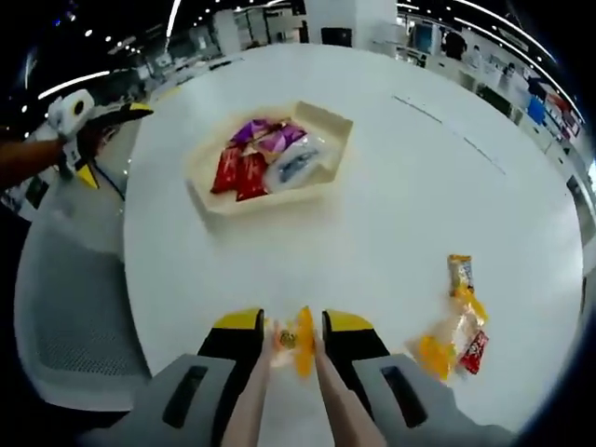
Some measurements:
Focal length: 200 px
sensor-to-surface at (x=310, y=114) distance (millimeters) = 258
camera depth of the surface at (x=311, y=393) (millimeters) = 108
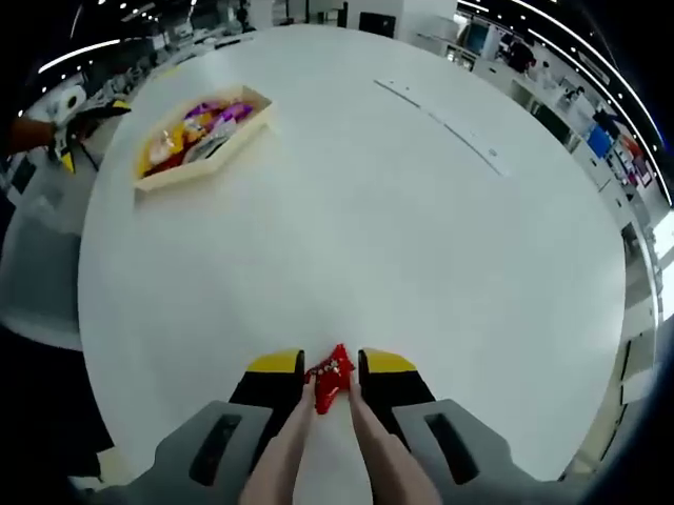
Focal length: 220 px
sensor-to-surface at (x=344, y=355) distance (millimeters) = 137
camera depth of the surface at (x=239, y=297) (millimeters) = 154
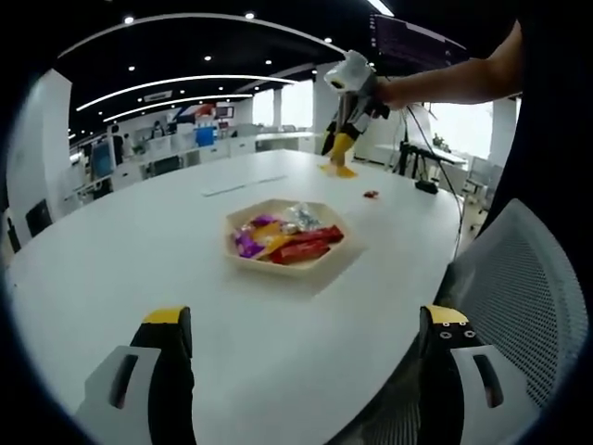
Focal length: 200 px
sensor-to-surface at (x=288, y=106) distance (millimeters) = 5248
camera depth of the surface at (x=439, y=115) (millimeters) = 2952
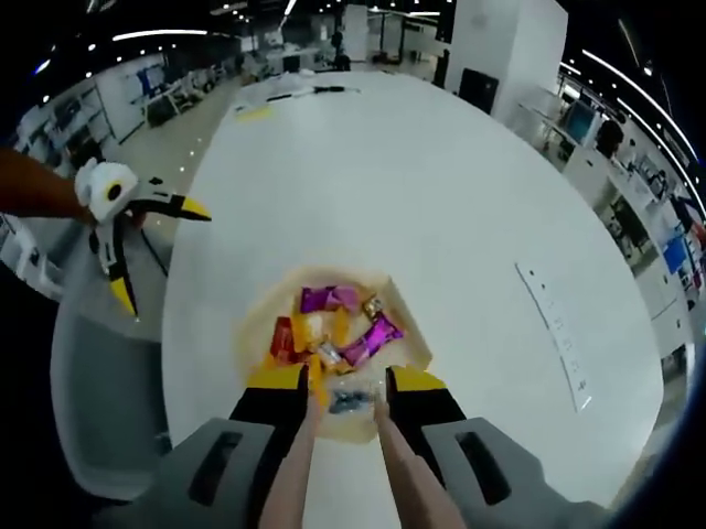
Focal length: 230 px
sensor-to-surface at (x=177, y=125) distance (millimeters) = 3259
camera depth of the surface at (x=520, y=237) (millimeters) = 367
